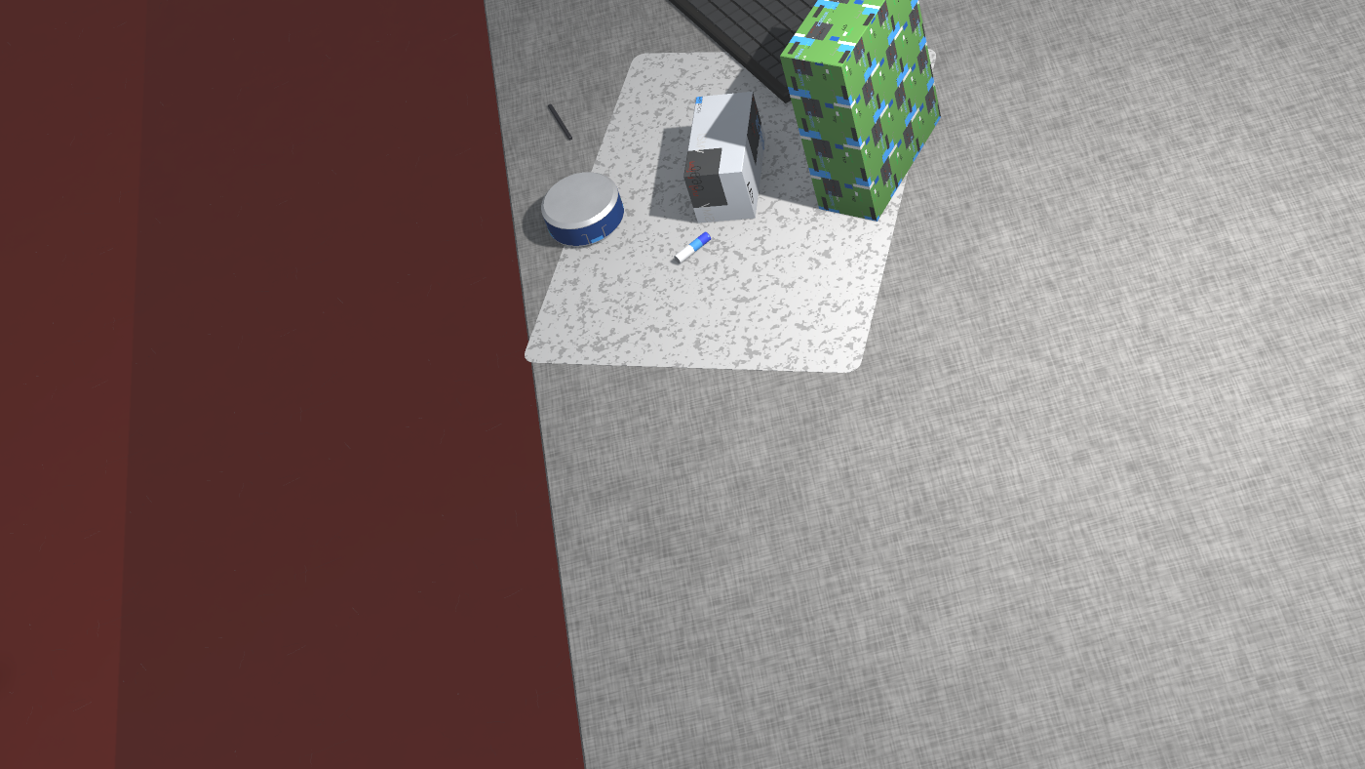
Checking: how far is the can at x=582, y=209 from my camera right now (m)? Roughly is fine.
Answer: 2.3 m
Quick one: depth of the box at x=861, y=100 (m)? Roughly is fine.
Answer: 2.2 m
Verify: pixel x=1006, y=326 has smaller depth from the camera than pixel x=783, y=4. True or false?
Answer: true
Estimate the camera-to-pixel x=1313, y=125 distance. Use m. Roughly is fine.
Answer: 2.2 m
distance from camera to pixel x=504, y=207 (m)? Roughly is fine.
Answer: 3.8 m
